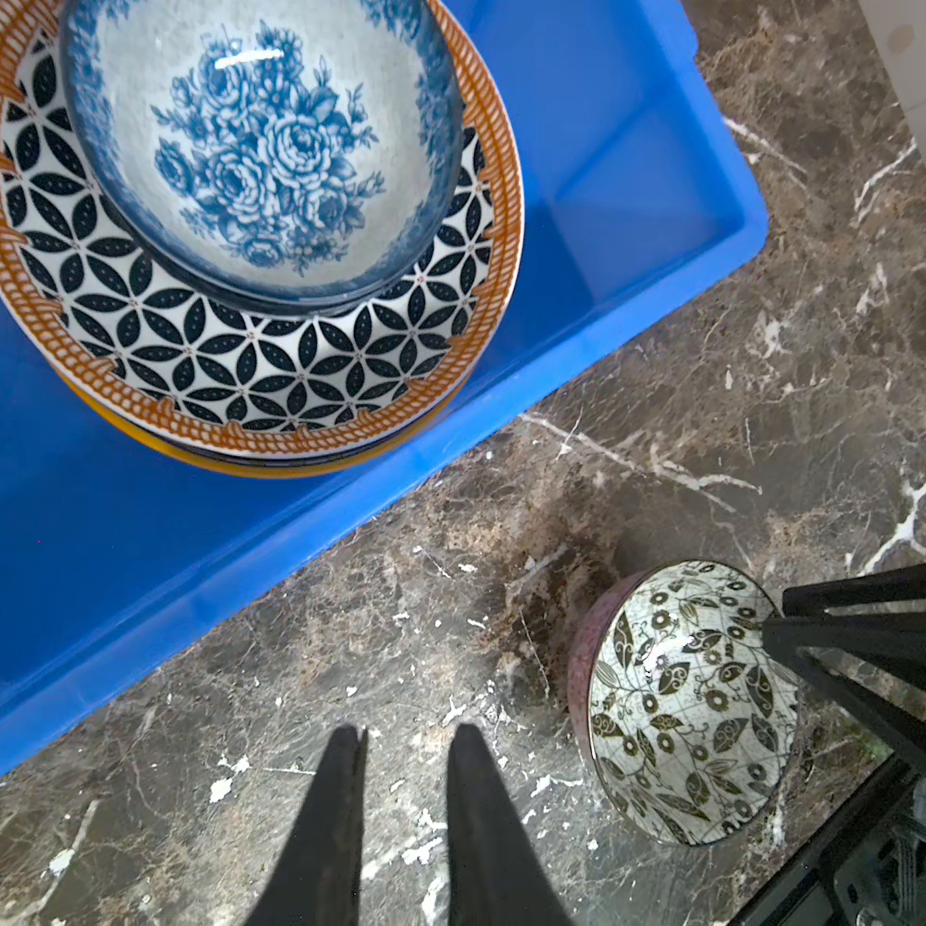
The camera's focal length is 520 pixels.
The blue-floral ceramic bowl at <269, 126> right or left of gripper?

left

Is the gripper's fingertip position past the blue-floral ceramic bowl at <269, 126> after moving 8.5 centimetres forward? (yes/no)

no

